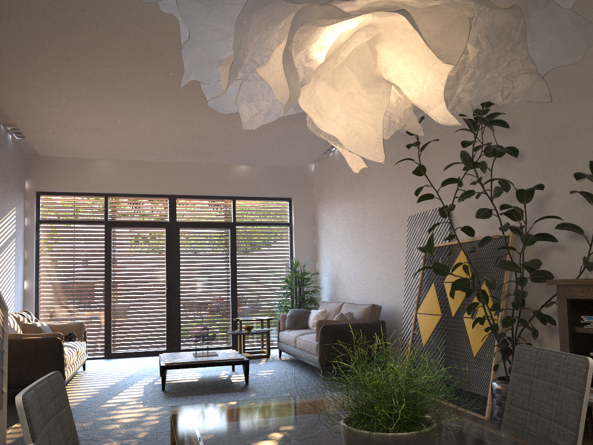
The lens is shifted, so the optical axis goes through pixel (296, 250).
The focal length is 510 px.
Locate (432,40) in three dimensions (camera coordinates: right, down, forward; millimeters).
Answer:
(276, -427, 1041)

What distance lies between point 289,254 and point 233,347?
2.08 metres

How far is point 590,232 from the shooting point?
380cm

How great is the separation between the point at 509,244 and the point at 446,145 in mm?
1598

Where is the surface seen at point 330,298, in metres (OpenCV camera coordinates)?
(0.61, 0.85, 9.25)

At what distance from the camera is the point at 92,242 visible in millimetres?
9061

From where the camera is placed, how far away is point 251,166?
32.1ft

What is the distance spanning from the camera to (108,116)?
661 cm

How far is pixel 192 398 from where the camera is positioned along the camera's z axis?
5.47 m

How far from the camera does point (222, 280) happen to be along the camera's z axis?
9642mm

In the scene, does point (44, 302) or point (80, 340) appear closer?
point (80, 340)

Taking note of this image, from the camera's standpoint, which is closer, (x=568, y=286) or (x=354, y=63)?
(x=354, y=63)

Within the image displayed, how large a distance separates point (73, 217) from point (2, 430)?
5812 millimetres

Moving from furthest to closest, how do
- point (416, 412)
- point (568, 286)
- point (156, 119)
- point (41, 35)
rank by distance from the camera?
point (156, 119) → point (41, 35) → point (568, 286) → point (416, 412)

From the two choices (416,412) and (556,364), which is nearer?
(416,412)

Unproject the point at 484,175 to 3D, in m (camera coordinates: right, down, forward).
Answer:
(1.83, -0.73, 5.00)

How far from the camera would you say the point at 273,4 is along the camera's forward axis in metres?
1.11

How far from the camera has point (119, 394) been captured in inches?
228

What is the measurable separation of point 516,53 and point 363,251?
662 centimetres

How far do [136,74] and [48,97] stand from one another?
1.34 meters

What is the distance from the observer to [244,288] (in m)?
9.74

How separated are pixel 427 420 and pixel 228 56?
1055 millimetres

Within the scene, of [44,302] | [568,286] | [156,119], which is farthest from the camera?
[44,302]
